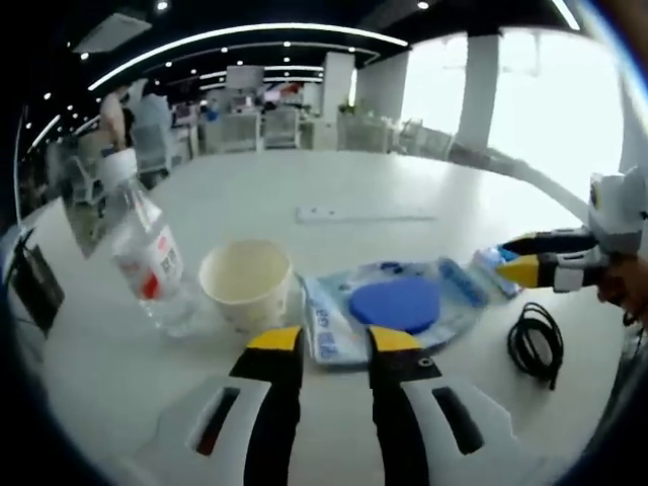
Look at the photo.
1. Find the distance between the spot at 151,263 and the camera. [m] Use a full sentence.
Looking through the camera, the spot at 151,263 is about 0.115 m away.
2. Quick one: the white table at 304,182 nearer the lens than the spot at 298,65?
Yes.
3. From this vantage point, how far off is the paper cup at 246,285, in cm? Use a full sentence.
The z-distance from the camera to the paper cup at 246,285 is 16.6 cm.
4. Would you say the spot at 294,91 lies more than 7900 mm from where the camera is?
No.
